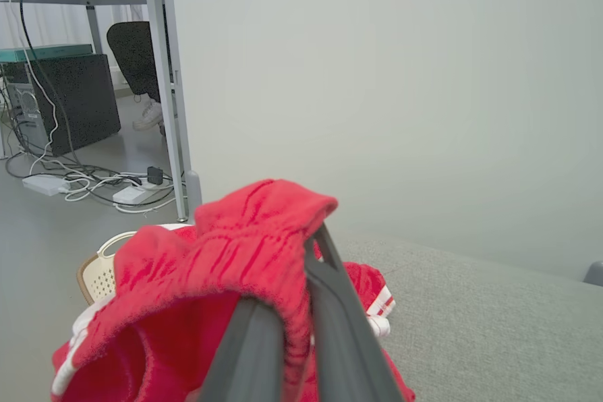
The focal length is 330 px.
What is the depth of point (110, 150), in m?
1.743
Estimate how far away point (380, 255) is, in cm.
39.8
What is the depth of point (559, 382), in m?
0.240
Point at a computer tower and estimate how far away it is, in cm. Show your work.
Location: (77, 73)
Endpoints: (13, 112), (113, 91)
Span in pixels = √((113 - 13)² + (112 - 91)²) = 102 px
Physical span ≈ 47.9 cm
Distance = focal length · physical span / span in pixels = 330 · 47.9 / 102 = 155.0 cm
